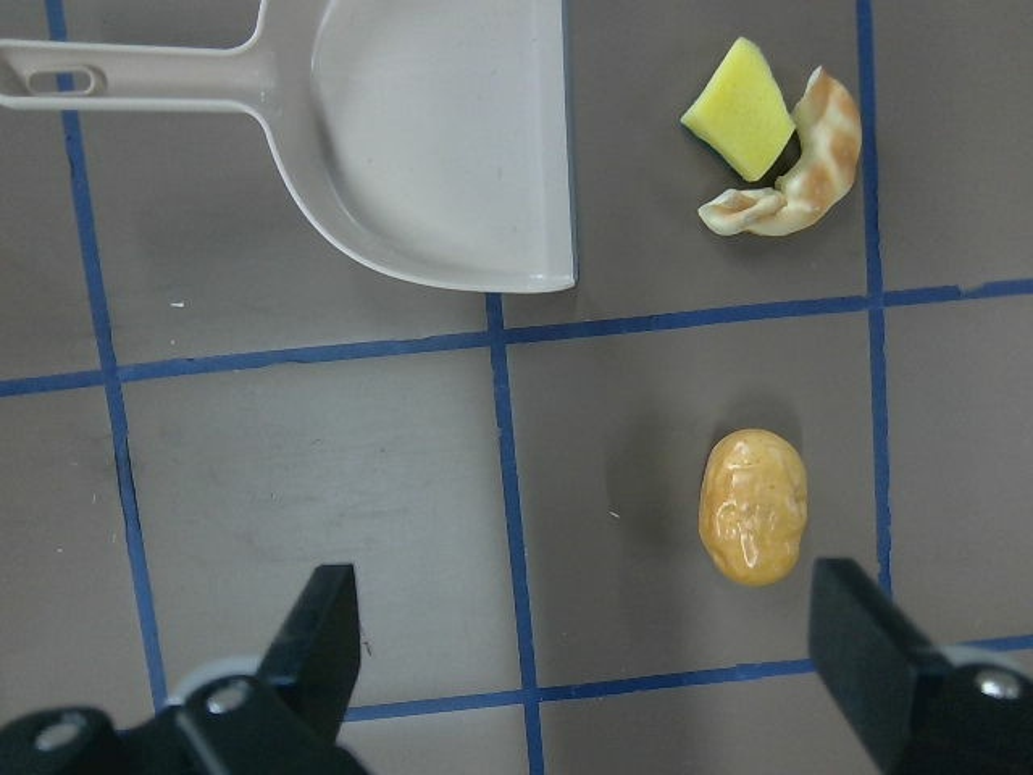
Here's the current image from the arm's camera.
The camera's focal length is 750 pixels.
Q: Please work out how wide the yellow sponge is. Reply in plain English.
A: It measures about 6 cm.
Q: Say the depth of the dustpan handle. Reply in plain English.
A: 37 cm, roughly.
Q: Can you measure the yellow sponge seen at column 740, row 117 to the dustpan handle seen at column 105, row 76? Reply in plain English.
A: 34 cm
